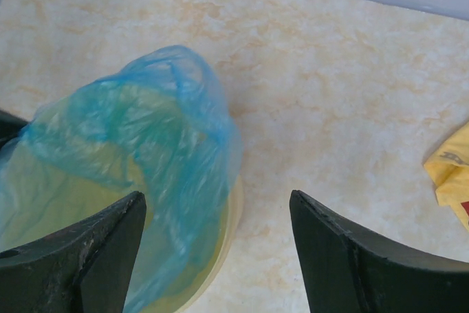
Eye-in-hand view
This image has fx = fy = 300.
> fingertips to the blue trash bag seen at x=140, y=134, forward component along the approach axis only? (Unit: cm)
The blue trash bag seen at x=140, y=134 is 12.0 centimetres ahead.
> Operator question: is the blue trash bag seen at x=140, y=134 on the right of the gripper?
No
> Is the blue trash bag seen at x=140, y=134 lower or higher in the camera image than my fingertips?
In the camera image, the blue trash bag seen at x=140, y=134 appears higher than the fingertips.
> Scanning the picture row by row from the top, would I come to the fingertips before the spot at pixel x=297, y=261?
Yes.
